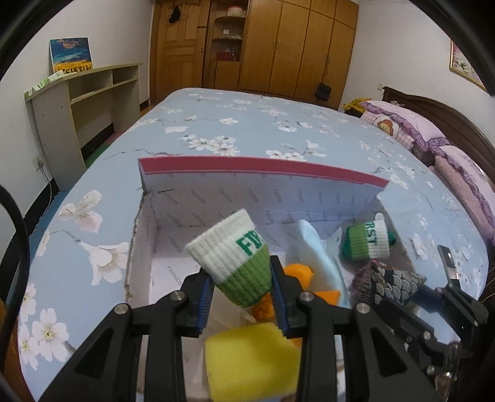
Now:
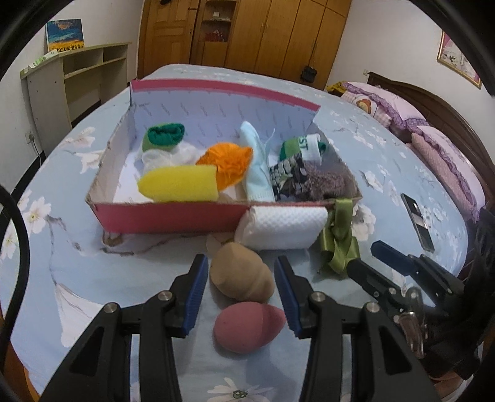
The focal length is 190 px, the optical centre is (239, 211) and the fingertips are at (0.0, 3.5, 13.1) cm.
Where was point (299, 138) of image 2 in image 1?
[366, 229]
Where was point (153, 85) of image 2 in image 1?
[176, 165]
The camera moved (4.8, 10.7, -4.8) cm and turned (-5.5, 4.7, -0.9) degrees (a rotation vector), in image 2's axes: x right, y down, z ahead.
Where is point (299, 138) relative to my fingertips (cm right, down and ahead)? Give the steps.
In image 1: (366, 229)
Lens distortion: too large to triangulate
Estimated depth: about 24.3 cm
Right of the camera: about 8.3 cm
Down from the camera: about -10.1 cm
From the fingertips = (right, down, depth) - fingertips = (8.3, -10.1, 24.3) - (0.0, 3.5, 13.1) = (8.3, -13.6, 11.2) cm
Between the fingers? no
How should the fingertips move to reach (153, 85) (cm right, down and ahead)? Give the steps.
In image 1: (176, 165)
Lens distortion: too large to triangulate
Estimated depth: about 18.2 cm
Right of the camera: about -10.9 cm
Down from the camera: about -15.8 cm
From the fingertips = (right, down, depth) - fingertips = (-10.9, -15.8, 18.2) - (0.0, 3.5, 13.1) = (-10.9, -19.3, 5.1) cm
Between the fingers? no
